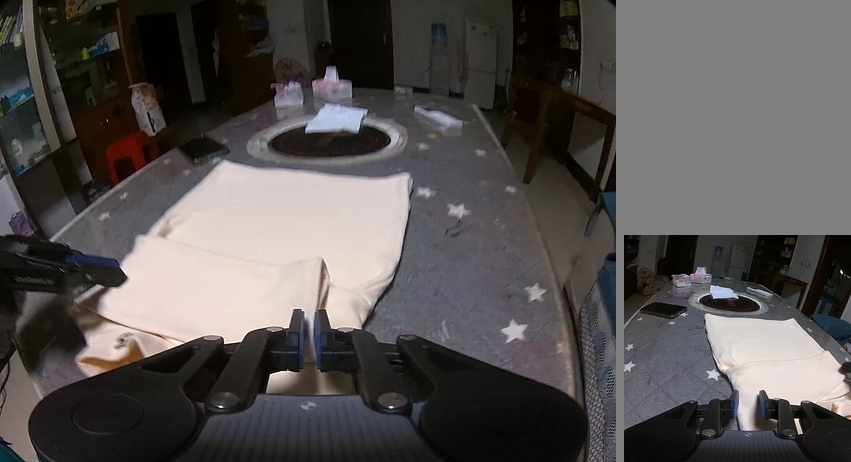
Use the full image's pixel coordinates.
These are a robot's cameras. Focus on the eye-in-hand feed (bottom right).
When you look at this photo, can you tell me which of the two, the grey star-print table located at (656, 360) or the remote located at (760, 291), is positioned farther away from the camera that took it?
the remote

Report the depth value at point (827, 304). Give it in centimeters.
about 266.3 centimeters

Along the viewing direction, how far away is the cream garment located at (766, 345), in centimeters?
about 28.5 centimeters

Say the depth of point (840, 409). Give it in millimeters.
about 155 millimeters

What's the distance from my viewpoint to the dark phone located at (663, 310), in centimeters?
about 35.8 centimeters

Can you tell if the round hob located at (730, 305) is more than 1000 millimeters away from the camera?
no

